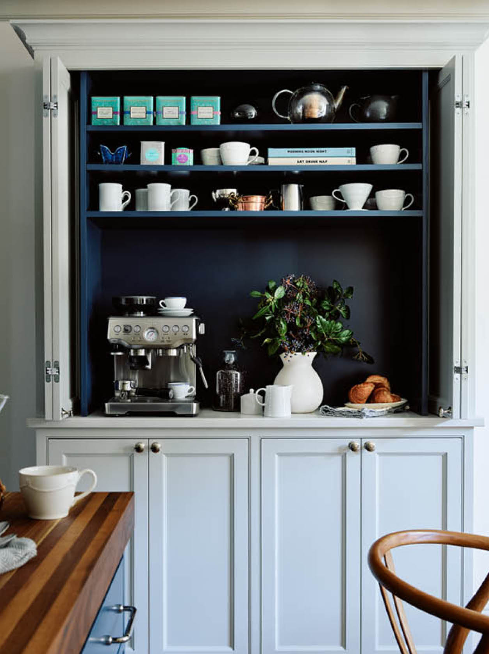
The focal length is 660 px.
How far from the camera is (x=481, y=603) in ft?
4.63

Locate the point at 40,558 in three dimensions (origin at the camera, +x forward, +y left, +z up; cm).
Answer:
(116, 36, -41)

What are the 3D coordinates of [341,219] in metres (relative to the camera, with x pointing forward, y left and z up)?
(2.67, -0.39, 0.43)

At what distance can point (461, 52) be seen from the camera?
2455 mm

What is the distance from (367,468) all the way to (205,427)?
607mm

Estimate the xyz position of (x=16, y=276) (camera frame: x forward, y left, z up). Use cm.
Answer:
(281, 97, 22)

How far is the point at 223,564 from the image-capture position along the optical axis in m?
2.42

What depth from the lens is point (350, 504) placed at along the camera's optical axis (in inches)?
95.4

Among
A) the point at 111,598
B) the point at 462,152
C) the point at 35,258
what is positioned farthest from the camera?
the point at 35,258

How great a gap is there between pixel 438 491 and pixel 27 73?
2368 millimetres

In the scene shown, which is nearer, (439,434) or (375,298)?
(439,434)

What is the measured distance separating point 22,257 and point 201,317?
81 cm

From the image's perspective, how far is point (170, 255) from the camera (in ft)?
9.35

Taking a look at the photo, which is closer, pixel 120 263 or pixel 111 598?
pixel 111 598

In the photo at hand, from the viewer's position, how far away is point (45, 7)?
279 cm

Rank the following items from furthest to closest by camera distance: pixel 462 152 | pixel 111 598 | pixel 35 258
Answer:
pixel 35 258
pixel 462 152
pixel 111 598

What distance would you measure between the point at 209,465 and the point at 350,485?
519 mm

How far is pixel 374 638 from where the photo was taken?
95.8 inches

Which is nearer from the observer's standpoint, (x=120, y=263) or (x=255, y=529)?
(x=255, y=529)

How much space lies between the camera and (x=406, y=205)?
2.63m

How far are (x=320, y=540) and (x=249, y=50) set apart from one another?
1.81 meters

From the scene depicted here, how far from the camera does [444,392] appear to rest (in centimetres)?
246

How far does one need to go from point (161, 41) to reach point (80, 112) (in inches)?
15.7
